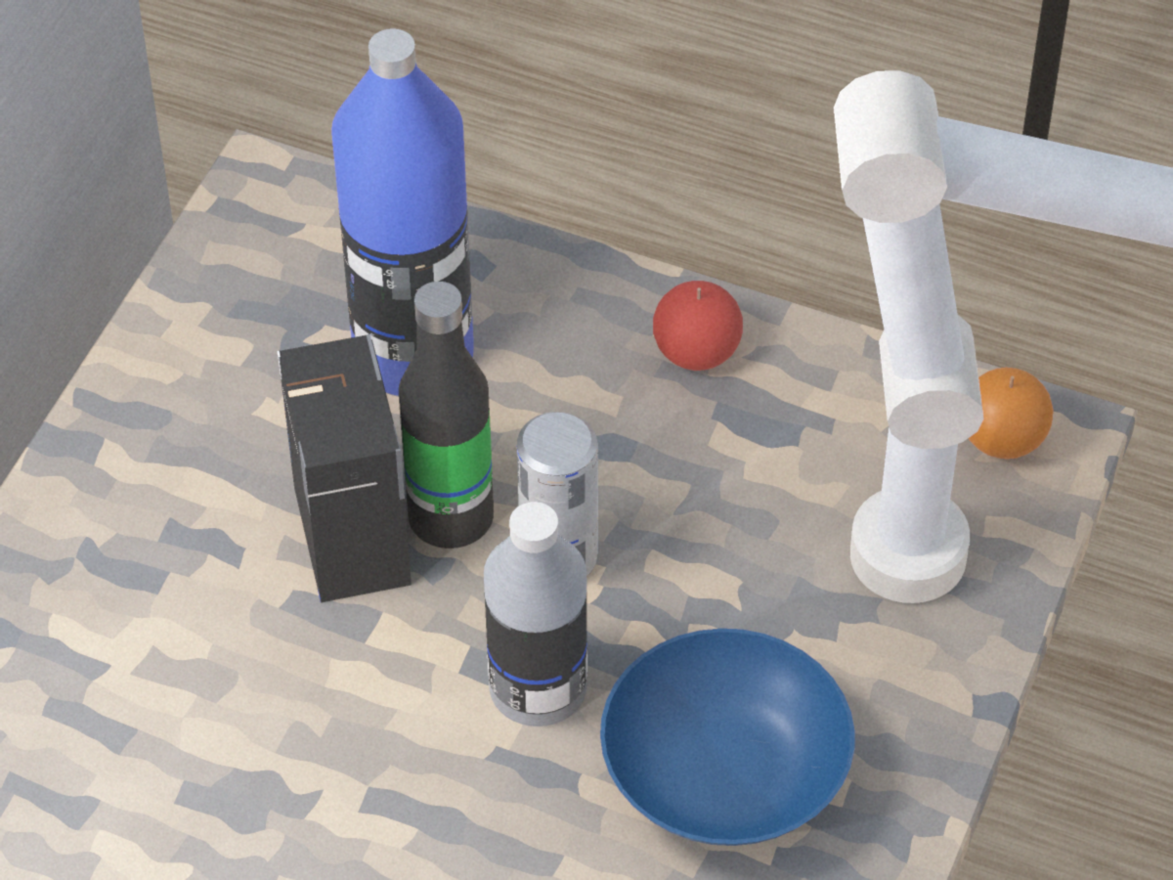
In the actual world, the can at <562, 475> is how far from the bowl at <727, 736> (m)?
0.21 m
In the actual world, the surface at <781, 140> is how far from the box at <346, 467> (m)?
1.58 m
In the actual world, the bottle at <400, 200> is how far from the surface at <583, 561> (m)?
0.28 m
